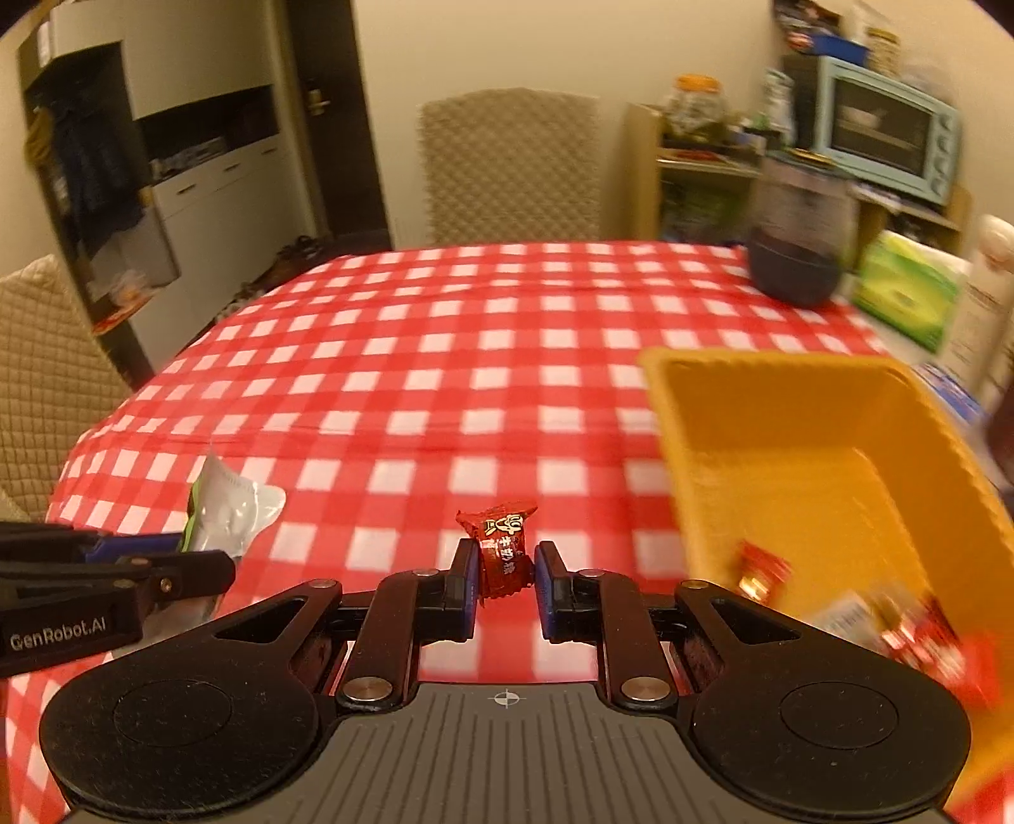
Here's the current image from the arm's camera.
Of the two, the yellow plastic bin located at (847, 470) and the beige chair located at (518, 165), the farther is the beige chair.
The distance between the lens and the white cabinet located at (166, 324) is 174 centimetres.
